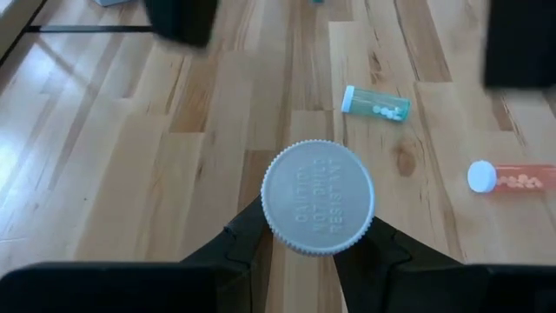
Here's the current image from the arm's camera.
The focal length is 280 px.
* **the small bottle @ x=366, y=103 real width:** 0.9 in
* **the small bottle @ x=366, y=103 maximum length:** 2.5 in
